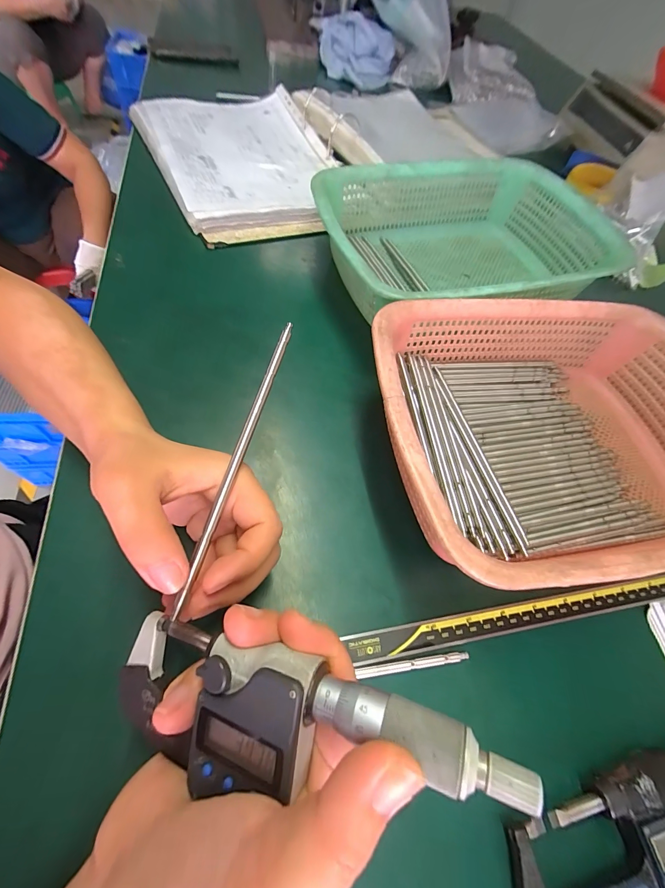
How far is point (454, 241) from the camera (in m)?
0.339
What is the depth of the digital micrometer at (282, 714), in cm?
12.2
